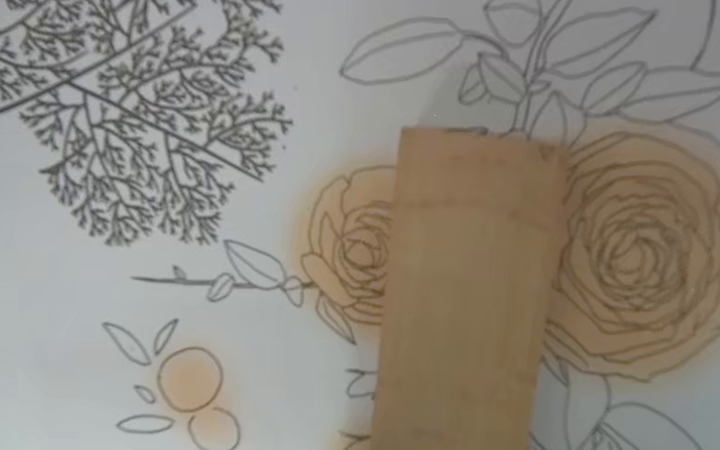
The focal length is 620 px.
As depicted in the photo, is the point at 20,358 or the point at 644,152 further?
the point at 20,358

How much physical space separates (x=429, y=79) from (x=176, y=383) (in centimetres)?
6.9

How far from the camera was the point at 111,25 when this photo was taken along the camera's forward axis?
114 millimetres

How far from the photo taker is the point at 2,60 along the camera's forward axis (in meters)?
0.12

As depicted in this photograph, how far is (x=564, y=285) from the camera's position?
103 millimetres

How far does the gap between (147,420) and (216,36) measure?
0.220 ft

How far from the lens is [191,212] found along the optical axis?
114 millimetres

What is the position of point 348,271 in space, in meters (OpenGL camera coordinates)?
(-0.001, -0.008, -0.110)

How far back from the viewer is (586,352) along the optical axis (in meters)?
0.10

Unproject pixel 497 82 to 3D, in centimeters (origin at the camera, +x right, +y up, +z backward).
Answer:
(2.3, 2.1, -10.2)

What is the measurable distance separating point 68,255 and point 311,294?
46mm

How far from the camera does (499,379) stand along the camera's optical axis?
0.303 feet

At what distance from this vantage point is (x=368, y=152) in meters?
0.11

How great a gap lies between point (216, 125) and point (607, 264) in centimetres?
7.1

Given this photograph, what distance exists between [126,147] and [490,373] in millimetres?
74

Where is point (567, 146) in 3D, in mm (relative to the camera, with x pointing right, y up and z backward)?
(35, 12, -101)

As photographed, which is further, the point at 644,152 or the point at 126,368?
the point at 126,368

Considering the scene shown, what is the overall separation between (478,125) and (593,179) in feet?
0.07

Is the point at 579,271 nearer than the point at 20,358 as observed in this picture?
Yes

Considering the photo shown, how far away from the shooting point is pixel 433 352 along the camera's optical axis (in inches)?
3.71

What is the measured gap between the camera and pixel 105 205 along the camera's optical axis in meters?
0.12
